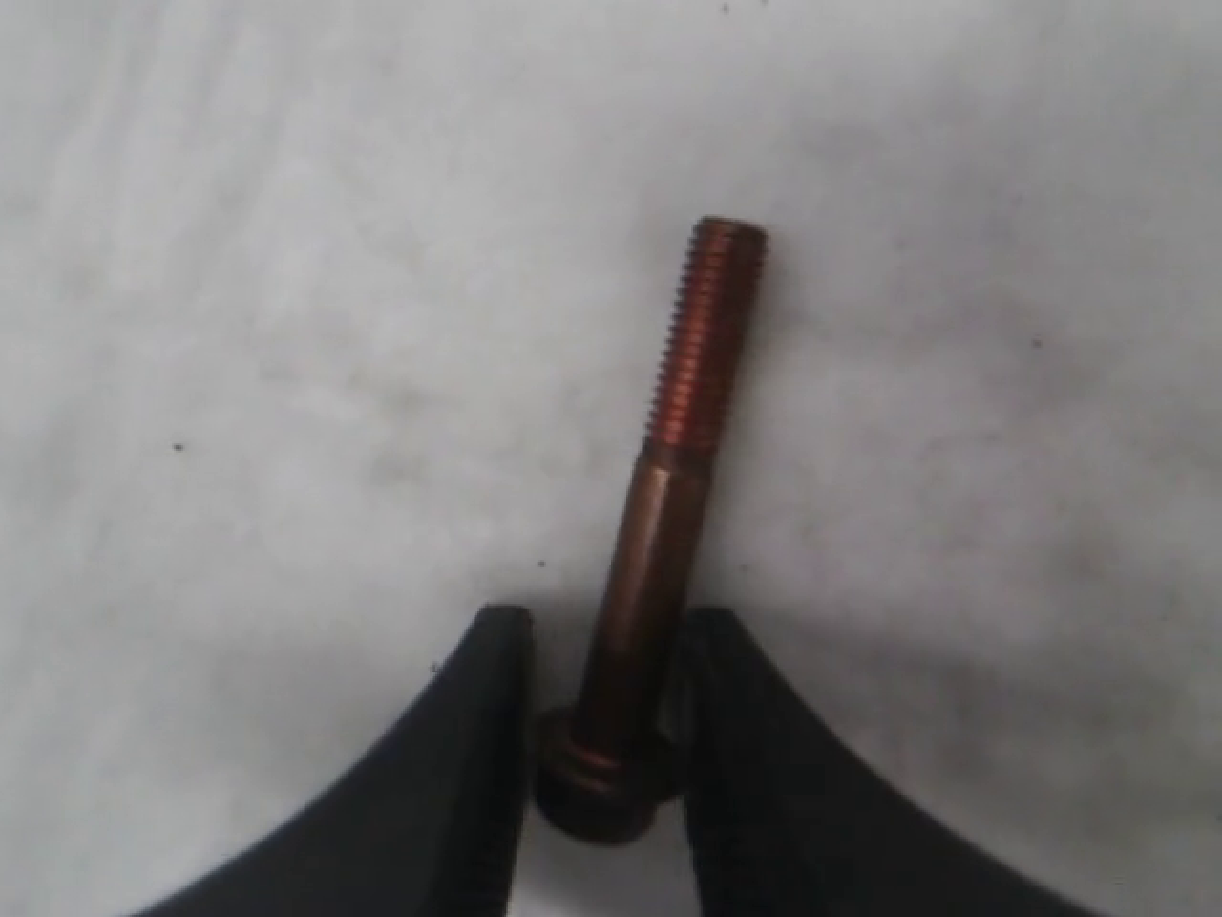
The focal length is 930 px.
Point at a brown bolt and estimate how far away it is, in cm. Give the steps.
Pixel: (604, 755)
Opposite edges: (595, 841), (697, 225)
Apparent span = √((697 - 595)² + (841 - 225)²) = 624 px
Real span ≈ 7.0 cm
Depth = focal length · real span / apparent span = 930 · 7.0 / 624 = 10.4 cm
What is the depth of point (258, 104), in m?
0.115
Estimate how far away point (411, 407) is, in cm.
12.0
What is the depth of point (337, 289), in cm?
11.8
